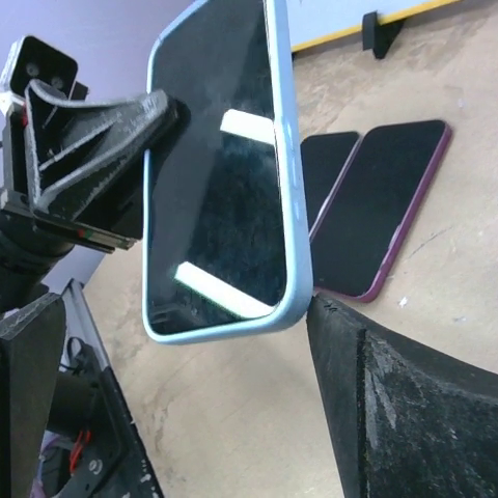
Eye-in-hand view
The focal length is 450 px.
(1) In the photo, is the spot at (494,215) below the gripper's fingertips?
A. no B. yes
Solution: A
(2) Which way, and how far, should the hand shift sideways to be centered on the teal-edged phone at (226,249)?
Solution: Right by 1.4 centimetres.
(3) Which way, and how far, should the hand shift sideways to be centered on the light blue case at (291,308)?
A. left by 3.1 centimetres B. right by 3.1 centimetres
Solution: B
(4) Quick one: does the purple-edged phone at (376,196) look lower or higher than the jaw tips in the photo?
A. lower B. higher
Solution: B
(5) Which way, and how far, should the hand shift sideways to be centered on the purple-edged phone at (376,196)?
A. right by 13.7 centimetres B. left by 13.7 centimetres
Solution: A
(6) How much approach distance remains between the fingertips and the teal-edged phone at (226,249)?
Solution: 1.6 centimetres.
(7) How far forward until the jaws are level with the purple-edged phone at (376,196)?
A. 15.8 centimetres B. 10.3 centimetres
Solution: A
